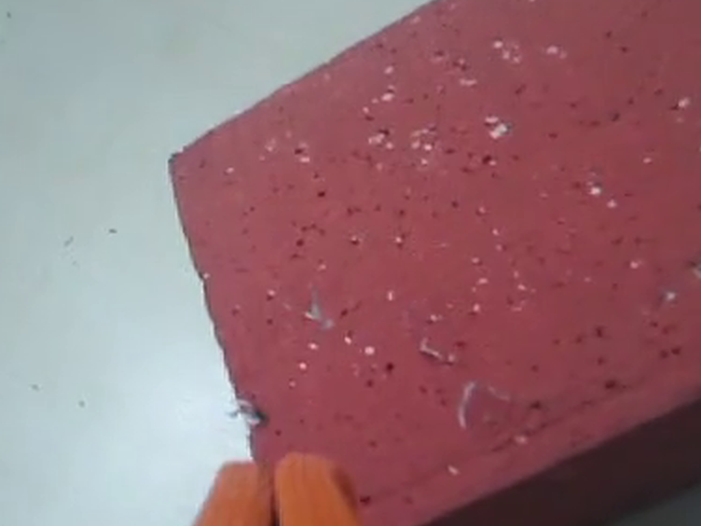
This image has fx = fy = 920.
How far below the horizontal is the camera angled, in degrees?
51

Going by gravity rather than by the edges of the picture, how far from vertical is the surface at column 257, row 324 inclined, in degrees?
89

